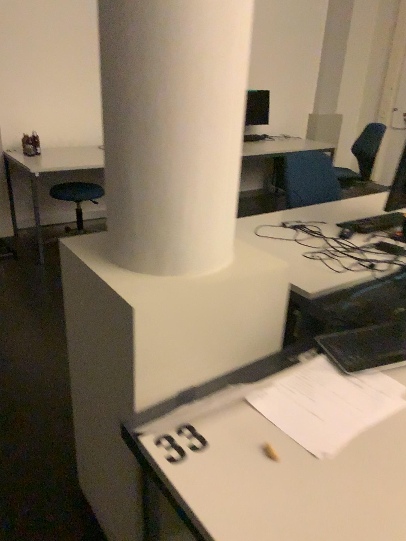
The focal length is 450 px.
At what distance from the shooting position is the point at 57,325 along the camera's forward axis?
2.67m

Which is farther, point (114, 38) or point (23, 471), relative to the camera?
point (23, 471)

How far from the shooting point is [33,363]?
230 centimetres

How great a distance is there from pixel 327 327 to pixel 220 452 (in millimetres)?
817

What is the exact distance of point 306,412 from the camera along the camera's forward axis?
3.29 ft

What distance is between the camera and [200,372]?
1123mm

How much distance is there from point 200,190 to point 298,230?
1.26 meters

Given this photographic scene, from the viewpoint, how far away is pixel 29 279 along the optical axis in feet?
10.6

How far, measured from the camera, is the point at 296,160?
8.68 ft

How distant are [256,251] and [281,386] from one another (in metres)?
0.37

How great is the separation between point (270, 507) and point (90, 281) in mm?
633

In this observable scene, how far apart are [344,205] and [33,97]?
2774 millimetres

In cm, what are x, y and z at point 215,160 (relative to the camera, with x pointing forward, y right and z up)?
(100, 3, 23)

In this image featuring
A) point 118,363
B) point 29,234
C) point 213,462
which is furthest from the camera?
point 29,234

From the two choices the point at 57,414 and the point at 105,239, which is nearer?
the point at 105,239

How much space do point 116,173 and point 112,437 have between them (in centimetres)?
71

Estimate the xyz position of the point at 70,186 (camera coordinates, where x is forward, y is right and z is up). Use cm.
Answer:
(346, -102, 61)

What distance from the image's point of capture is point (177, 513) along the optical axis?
1.21 metres

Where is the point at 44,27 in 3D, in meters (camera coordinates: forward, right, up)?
(3.68, -1.29, 1.95)

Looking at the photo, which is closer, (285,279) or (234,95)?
(234,95)

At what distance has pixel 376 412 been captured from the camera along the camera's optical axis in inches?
40.2

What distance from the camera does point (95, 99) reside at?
4.07 metres

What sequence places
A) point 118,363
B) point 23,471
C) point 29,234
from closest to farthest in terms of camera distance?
1. point 118,363
2. point 23,471
3. point 29,234
